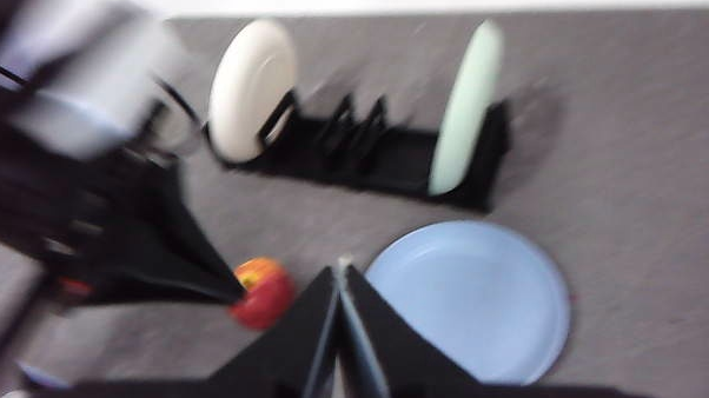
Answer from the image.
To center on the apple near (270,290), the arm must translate left.
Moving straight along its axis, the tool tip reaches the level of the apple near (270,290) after 36.0 centimetres.
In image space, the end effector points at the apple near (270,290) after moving down.
